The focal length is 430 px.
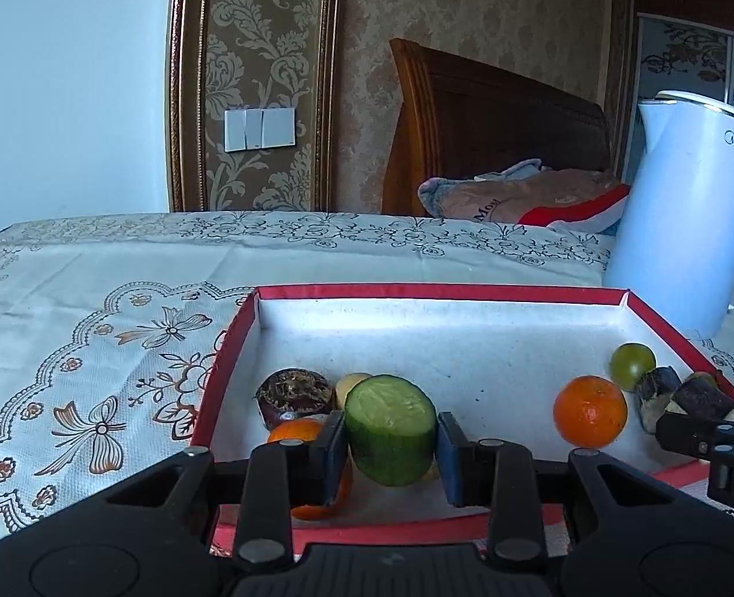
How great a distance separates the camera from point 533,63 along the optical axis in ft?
5.370

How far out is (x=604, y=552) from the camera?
0.052 meters

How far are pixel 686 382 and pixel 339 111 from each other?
1087 mm

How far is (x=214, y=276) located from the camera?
0.407m

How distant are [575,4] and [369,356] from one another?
2.409 metres

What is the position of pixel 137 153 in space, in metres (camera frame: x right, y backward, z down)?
(-0.468, -0.766, -0.296)

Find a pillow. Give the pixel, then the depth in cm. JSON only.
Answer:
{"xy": [523, 195], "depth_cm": 117.2}

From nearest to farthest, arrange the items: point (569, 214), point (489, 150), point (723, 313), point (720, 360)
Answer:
point (720, 360) → point (723, 313) → point (569, 214) → point (489, 150)

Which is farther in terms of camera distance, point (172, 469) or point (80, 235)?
point (80, 235)

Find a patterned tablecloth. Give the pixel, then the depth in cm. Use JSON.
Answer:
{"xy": [75, 326], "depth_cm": 31.1}

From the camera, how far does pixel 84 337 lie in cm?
30.0

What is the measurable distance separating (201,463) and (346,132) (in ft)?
3.780

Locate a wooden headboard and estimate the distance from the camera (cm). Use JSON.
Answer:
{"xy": [489, 116], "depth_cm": 135.7}

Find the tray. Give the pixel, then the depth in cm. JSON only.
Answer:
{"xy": [442, 294], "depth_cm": 32.8}

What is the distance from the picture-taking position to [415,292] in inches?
12.80

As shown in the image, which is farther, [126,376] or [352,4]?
[352,4]

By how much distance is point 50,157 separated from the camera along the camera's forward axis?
2.231 ft

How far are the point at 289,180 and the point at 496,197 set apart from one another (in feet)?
1.719

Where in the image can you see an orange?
[308, 437]

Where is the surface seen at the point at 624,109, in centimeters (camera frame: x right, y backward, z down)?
(186.7, -259.7, -142.0)

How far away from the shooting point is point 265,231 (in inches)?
21.20

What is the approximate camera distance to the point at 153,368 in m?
0.272
